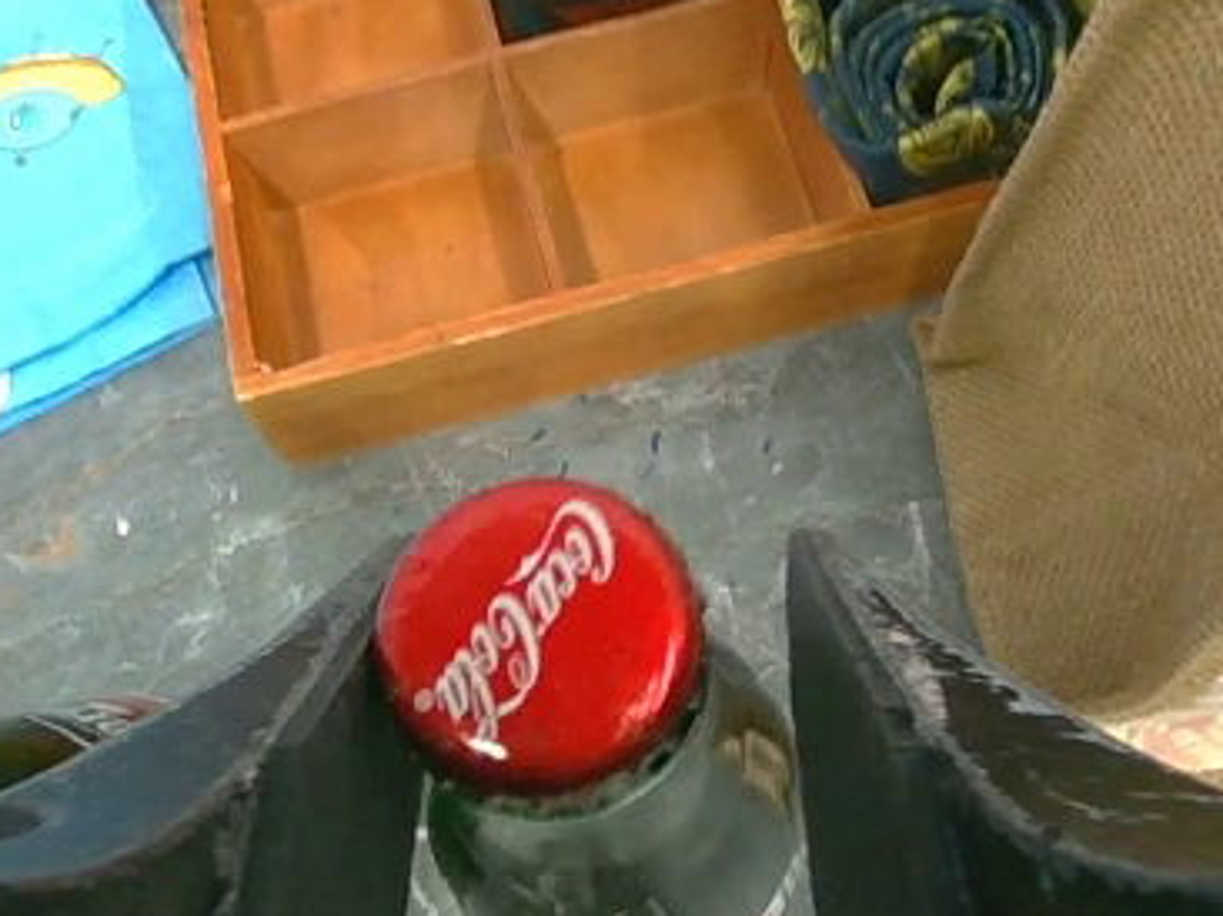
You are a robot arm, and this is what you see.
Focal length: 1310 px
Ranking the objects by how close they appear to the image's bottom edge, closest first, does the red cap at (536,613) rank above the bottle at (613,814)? No
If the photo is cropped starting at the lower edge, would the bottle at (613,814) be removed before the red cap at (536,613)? Yes
